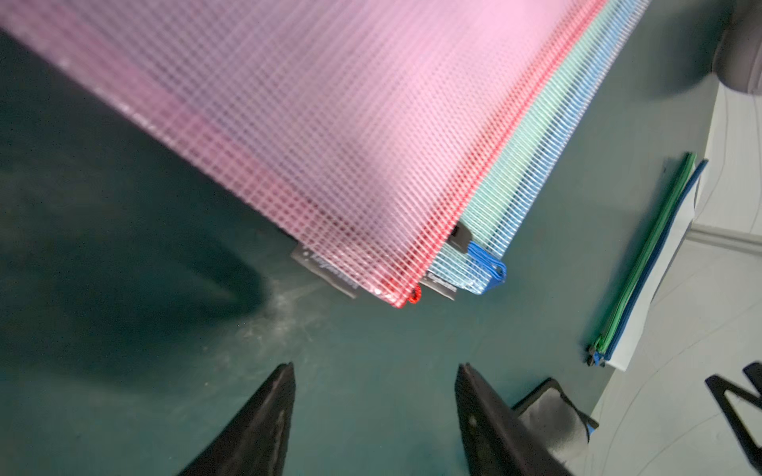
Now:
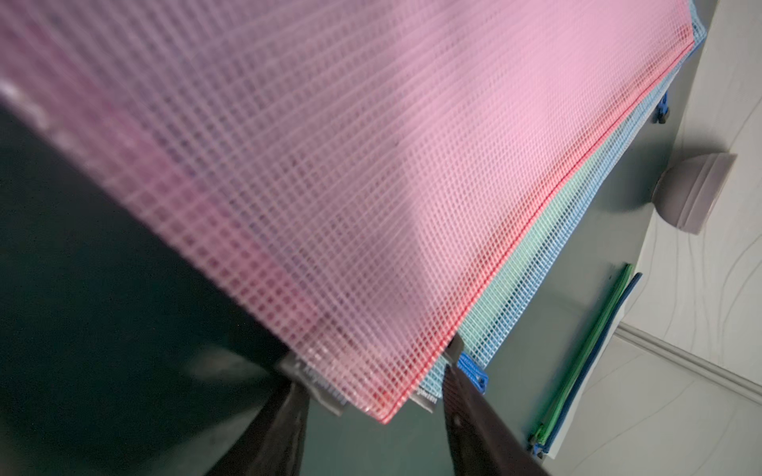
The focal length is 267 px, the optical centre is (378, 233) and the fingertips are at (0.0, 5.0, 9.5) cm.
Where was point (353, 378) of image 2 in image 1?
[358, 266]
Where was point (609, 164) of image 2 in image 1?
[620, 27]
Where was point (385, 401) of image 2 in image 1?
[393, 287]
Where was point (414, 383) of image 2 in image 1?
[419, 272]
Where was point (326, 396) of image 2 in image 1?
[338, 281]
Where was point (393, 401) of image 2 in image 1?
[402, 287]
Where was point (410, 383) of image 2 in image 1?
[415, 272]
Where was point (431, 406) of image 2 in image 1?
[451, 294]
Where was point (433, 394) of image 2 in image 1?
[451, 283]
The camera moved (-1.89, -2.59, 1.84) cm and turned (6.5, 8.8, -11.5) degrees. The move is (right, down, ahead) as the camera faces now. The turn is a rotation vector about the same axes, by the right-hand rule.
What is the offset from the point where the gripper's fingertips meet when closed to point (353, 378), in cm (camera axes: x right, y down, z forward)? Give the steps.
Match in image 1: (358, 266)
Lens distortion: small
Without the rotation = (358, 266) rotated by (-6.5, -8.8, 11.5) degrees = (306, 289)
Parallax in y = 289 - 378 = -89 px
Pixels from centre = 289 - 233 = 56 px
Depth = (focal length * move down - pixels from centre * move ahead) / parallax = (267 * (-2.59) - 56 * 1.84) / (-89) = (-691.53 - 103.04) / (-89) = -794.57 / (-89) = 8.9 cm
Right of the camera ≈ -0.8 cm
Down from the camera ≈ 4.5 cm
Offset = (right, down, depth) - fingertips = (-0.8, 4.5, 8.9) - (0.0, 5.0, 9.5) = (-0.8, -0.5, -0.6) cm
Would closing now pinch that exact spot? yes
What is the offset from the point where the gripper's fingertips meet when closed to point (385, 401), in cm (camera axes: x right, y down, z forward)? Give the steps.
Match in image 1: (393, 287)
Lens distortion: small
Without the rotation = (393, 287) rotated by (-6.5, -8.8, 11.5) degrees = (337, 318)
Parallax in y = 318 - 401 = -83 px
Pixels from centre = 318 - 233 = 85 px
Depth = (focal length * move down - pixels from centre * move ahead) / parallax = (267 * (-2.59) - 85 * 1.84) / (-83) = (-691.53 - 156.4) / (-83) = -847.93 / (-83) = 10.2 cm
Right of the camera ≈ 0.3 cm
Down from the camera ≈ 6.0 cm
Offset = (right, down, depth) - fingertips = (0.3, 6.0, 10.2) - (0.0, 5.0, 9.5) = (0.3, 1.0, 0.7) cm
Would closing now pinch that exact spot? maybe
